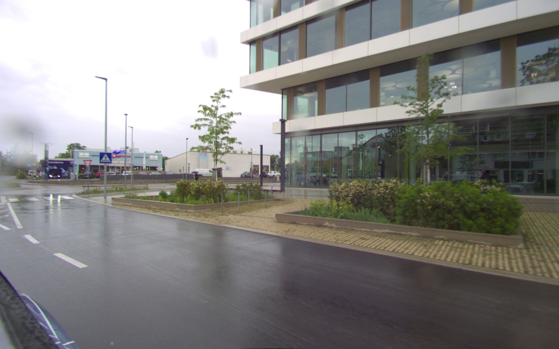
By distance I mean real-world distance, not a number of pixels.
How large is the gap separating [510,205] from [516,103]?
577 inches

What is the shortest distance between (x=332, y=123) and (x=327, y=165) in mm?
33957

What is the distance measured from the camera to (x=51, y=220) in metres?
10.2

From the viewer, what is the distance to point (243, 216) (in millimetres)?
10590

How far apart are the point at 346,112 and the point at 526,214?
18.1m

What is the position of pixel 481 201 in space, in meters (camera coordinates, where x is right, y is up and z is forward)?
(4.54, -0.60, 6.39)

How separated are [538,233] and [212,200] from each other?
36.2 ft

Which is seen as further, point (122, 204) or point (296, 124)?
point (296, 124)

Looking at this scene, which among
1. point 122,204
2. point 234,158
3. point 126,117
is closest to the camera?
point 122,204

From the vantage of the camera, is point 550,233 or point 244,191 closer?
point 550,233

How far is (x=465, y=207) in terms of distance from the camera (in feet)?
21.8

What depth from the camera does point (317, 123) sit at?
25022mm

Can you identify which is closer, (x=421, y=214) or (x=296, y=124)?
(x=421, y=214)

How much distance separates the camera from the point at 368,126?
22798 mm

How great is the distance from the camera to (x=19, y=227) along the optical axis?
8.94m

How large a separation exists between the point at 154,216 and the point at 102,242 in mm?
11481

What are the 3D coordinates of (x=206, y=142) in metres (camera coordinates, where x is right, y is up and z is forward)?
(-3.83, 1.69, 16.26)

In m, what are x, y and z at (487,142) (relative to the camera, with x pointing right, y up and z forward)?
(13.32, 1.89, 18.19)

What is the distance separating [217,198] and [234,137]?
16.2ft

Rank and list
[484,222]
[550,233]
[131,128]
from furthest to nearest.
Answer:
[131,128]
[550,233]
[484,222]

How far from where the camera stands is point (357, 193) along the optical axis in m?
10.8

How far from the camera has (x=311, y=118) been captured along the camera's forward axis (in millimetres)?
25402

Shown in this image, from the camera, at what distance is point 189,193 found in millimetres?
14953
